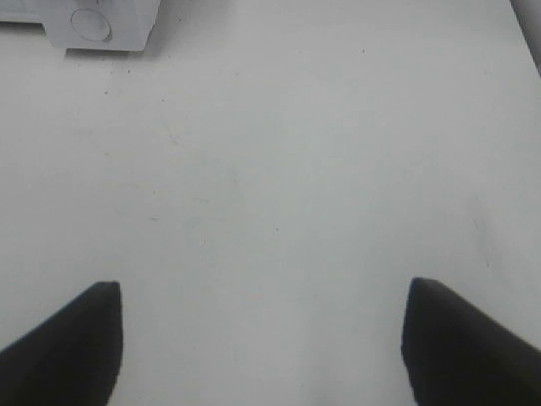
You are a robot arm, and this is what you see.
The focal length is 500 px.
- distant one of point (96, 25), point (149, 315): point (96, 25)
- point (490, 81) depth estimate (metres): 0.51
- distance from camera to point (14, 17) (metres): 0.47
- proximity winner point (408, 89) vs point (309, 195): point (309, 195)
